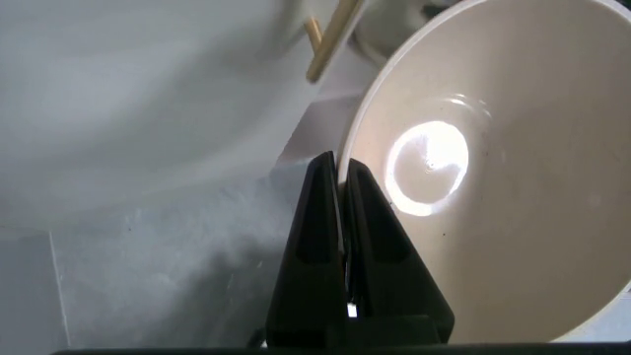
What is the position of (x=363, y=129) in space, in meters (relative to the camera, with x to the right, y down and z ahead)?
(0.021, -0.021, 0.133)

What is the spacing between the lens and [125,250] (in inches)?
24.49

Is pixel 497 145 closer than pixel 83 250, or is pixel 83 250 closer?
pixel 497 145

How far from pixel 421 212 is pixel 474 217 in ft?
0.10

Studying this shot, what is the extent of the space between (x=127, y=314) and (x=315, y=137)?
1.627ft

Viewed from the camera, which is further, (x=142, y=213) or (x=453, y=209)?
(x=142, y=213)

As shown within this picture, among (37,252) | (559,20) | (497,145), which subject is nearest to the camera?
(559,20)

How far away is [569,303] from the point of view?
138 mm

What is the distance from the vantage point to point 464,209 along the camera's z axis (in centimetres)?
17.1

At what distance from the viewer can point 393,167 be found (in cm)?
16.1

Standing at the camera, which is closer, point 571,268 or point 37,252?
point 571,268

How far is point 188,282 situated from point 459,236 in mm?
609

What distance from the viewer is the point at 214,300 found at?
26.08 inches

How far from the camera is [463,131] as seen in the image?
165mm

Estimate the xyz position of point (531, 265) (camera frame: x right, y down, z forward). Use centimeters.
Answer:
(10.5, 4.1, 15.4)

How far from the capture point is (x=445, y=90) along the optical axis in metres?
0.15

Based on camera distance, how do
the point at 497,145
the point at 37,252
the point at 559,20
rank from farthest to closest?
the point at 37,252, the point at 497,145, the point at 559,20

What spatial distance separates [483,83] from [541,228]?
0.253 ft

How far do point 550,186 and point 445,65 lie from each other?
0.273ft

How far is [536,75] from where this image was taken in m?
0.14

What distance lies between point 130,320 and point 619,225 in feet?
2.34

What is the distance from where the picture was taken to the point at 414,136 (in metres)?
0.16

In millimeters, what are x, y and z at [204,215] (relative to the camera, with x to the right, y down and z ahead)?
(-228, 73, 679)
